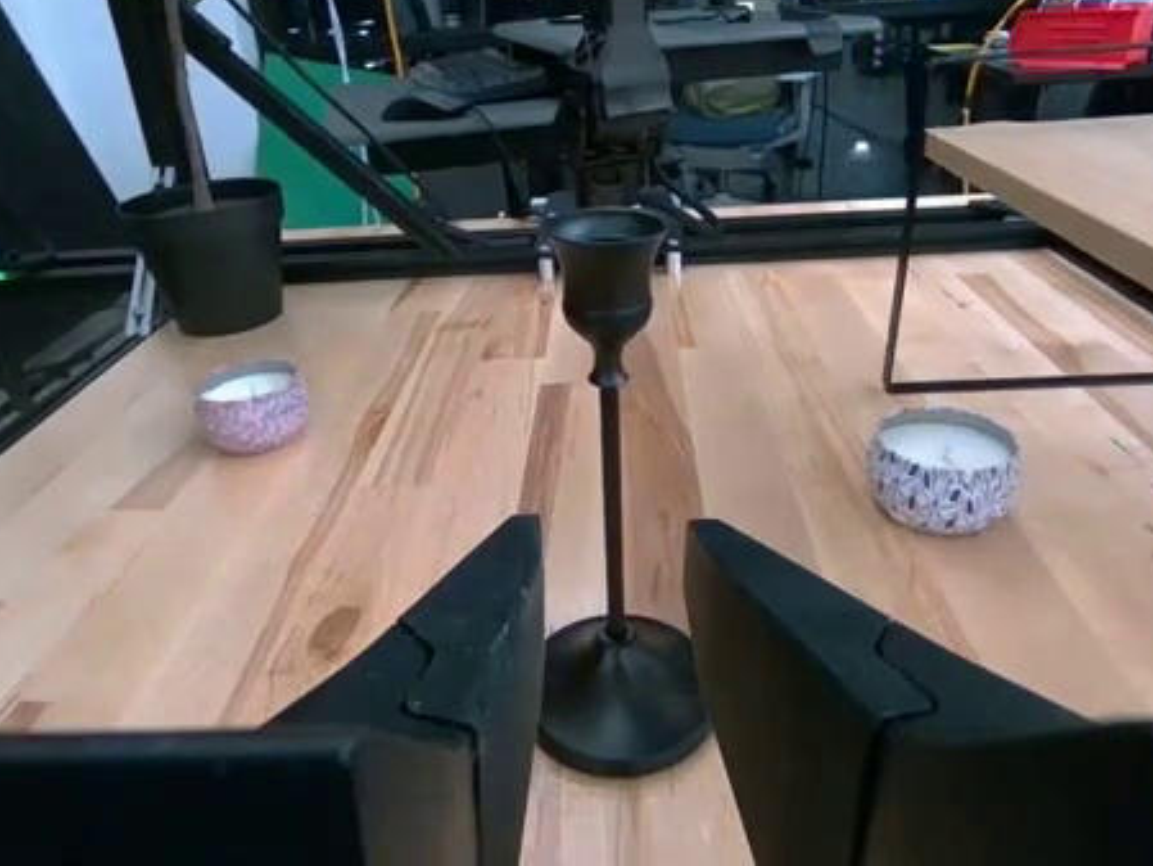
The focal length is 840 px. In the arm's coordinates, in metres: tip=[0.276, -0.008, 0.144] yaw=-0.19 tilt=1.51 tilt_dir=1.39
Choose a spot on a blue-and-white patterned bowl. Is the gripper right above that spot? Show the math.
Blue-and-white patterned bowl: at (941, 497)
Spot straight below the gripper: below the picture
Gap right in the picture ≈ 0.143 m
Gap up in the picture ≈ 0.210 m
Picture right, in the arm's axes = (cos(yaw), sin(yaw)) = (cos(-0.19), sin(-0.19)) = (0.982, -0.189)
Picture up, in the arm's axes = (-sin(yaw), cos(yaw)) = (0.189, 0.982)
Move = gap right · picture right + gap up · picture up = 0.143 · (0.982, -0.189) + 0.210 · (0.189, 0.982) = (0.180, 0.179) m
Goal = tip + move = (0.276, -0.008) + (0.180, 0.179) = (0.456, 0.171) m
Length of the move = √(0.180² + 0.179²) = 0.254 m
Lined up (within 0.02 m)? 0.254 ≥ 0.02, so no
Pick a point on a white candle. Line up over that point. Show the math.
White candle: at (930, 443)
Spot straight below the gripper: below the picture
Gap right in the picture ≈ 0.151 m
Gap up in the picture ≈ 0.242 m
Picture right, in the arm's axes = (cos(yaw), sin(yaw)) = (cos(-0.19), sin(-0.19)) = (0.982, -0.189)
Picture up, in the arm's axes = (-sin(yaw), cos(yaw)) = (0.189, 0.982)
Move = gap right · picture right + gap up · picture up = 0.151 · (0.982, -0.189) + 0.242 · (0.189, 0.982) = (0.194, 0.209) m
Goal = tip + move = (0.276, -0.008) + (0.194, 0.209) = (0.470, 0.201) m
Length of the move = √(0.194² + 0.209²) = 0.285 m
Lined up to begin with (within 0.02 m)? 0.285 ≥ 0.02, so no
